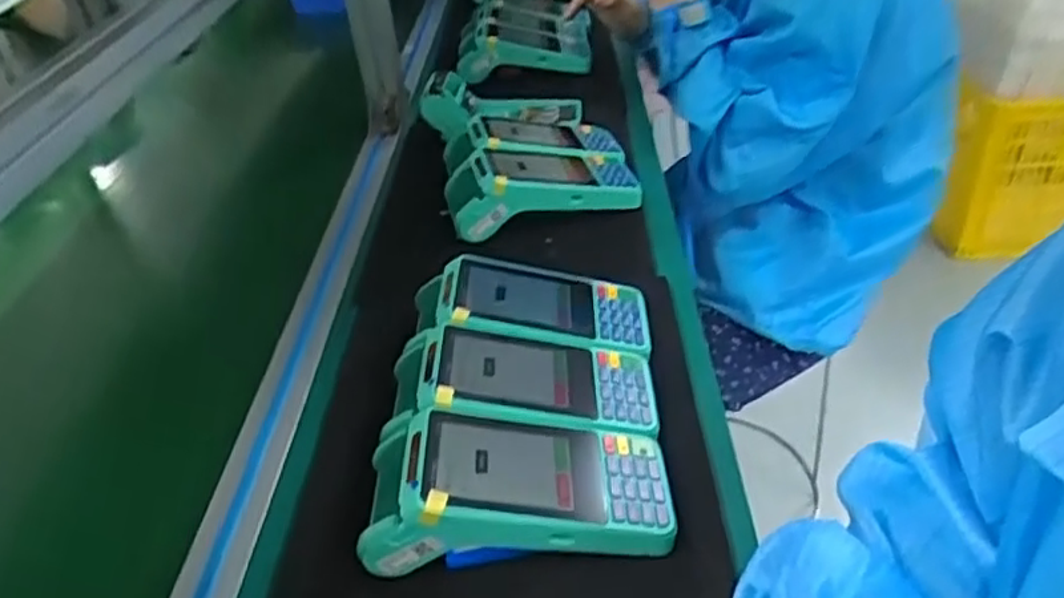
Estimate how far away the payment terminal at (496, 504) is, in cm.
43.8
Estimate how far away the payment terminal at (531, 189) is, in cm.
71.6
